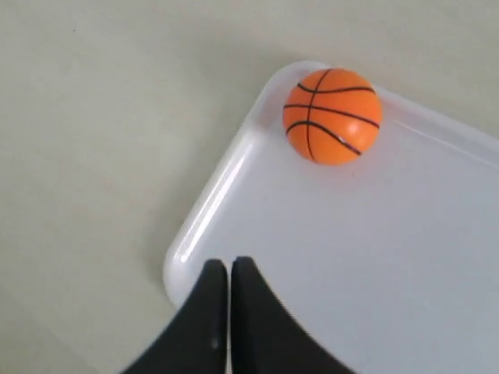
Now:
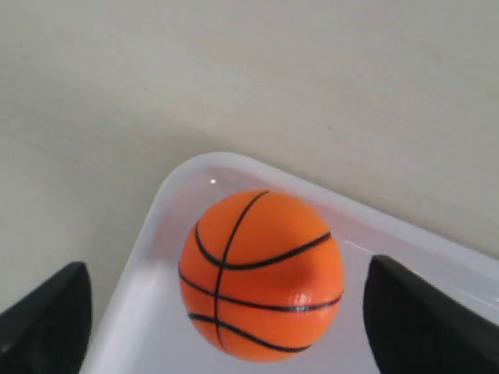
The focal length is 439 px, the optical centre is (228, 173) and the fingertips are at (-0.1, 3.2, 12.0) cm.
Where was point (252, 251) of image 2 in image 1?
[331, 86]
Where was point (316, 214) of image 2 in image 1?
[364, 80]
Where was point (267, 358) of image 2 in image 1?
[335, 159]
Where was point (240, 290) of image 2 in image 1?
[324, 103]
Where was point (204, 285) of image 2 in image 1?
[303, 103]
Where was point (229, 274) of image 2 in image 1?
[319, 95]
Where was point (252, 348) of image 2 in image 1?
[326, 139]
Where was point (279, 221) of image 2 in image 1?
[346, 77]
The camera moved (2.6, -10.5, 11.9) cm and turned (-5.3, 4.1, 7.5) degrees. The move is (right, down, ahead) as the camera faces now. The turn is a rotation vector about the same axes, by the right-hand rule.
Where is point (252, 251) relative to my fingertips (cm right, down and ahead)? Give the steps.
Same point in image 1: (331, 86)
Lens distortion: small
With the camera's turn undone = (331, 86) rotated by (5.3, -4.1, -7.5) degrees = (286, 34)
Parallax in y = 34 − 251 = -217 px
Pixels from centre = 34 − 173 = -139 px
Depth = (focal length × move down − pixels from centre × move ahead) ÷ parallax = (439 × (-10.5) − (-139) × 11.9) ÷ (-217) = (-4609.5 − (-1654.1)) ÷ (-217) = -2955.4 ÷ (-217) = 13.6 cm
Right of the camera = (x − centre x) × depth ÷ focal length = (252 − 228) × 13.6 ÷ 439 = 0.7 cm
Down from the camera = (y − centre y) × depth ÷ focal length = (251 − 173) × 13.6 ÷ 439 = 2.4 cm
Offset = (right, down, depth) − fingertips = (0.7, 2.4, 13.6) − (-0.1, 3.2, 12.0) = (0.8, -0.8, 1.6) cm
Between the fingers? no
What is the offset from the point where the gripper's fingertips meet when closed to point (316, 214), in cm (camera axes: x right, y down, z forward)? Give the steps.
Same point in image 1: (364, 80)
Lens distortion: small
With the camera's turn undone = (364, 80) rotated by (5.3, -4.1, -7.5) degrees = (317, 24)
Parallax in y = 24 − 214 = -190 px
Pixels from centre = 24 − 173 = -149 px
Depth = (focal length × move down − pixels from centre × move ahead) ÷ parallax = (439 × (-10.5) − (-149) × 11.9) ÷ (-190) = (-4609.5 − (-1773.1)) ÷ (-190) = -2836.4 ÷ (-190) = 14.9 cm
Right of the camera = (x − centre x) × depth ÷ focal length = (316 − 228) × 14.9 ÷ 439 = 3.0 cm
Down from the camera = (y − centre y) × depth ÷ focal length = (214 − 173) × 14.9 ÷ 439 = 1.4 cm
Offset = (right, down, depth) − fingertips = (3.0, 1.4, 14.9) − (-0.1, 3.2, 12.0) = (3.1, -1.8, 2.9) cm
Between the fingers? no
